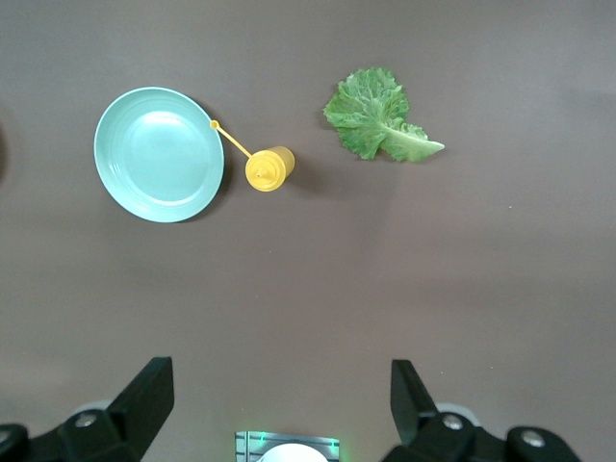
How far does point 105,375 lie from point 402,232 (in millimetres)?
597

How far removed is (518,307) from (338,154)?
1.266 feet

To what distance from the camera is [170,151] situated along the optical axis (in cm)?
57.0

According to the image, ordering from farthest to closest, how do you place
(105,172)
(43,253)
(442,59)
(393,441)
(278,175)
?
(393,441) → (43,253) → (105,172) → (442,59) → (278,175)

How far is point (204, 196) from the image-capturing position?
1.874 ft

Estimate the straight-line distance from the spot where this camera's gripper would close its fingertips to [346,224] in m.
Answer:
0.44

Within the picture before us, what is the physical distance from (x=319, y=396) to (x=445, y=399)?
0.22 meters

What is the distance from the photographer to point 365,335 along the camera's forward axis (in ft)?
2.08

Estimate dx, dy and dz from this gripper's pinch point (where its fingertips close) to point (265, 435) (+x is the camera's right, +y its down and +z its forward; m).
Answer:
(-0.074, 0.323, 0.533)

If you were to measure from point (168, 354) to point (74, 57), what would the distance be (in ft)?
1.65

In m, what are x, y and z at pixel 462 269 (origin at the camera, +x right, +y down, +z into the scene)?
(0.244, 0.058, 0.595)

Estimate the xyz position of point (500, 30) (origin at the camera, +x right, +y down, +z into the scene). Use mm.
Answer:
(263, -279, 509)

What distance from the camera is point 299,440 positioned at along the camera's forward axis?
0.69 metres

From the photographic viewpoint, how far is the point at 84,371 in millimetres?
685

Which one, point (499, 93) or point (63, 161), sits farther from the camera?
point (63, 161)

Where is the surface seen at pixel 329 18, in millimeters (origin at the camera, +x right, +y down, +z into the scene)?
(27, -299, 517)

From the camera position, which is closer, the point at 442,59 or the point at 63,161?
the point at 442,59

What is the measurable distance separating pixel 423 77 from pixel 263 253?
359mm

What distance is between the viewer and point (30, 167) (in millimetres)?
595

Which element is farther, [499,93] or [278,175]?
[499,93]

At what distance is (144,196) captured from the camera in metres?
0.59

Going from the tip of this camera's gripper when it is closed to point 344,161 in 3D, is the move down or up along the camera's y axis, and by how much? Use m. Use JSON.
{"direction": "up", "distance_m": 0.168}

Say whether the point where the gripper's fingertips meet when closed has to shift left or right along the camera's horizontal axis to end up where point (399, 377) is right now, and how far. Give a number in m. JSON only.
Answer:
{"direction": "right", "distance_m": 0.043}

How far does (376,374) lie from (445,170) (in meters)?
0.36

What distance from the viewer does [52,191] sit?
23.73 inches

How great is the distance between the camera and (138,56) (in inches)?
21.38

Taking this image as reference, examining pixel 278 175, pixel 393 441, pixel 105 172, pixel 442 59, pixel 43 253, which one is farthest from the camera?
pixel 393 441
